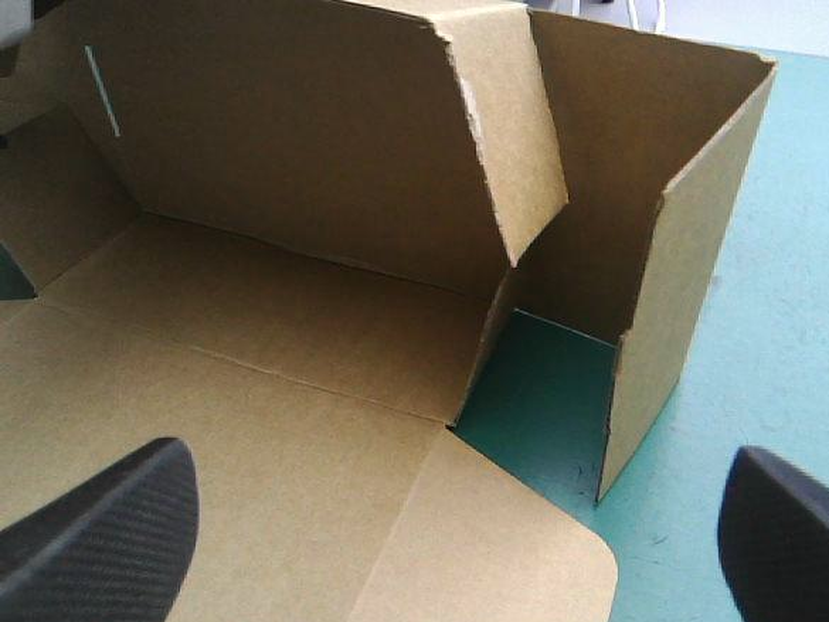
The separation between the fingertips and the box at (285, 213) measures 0.335 m.
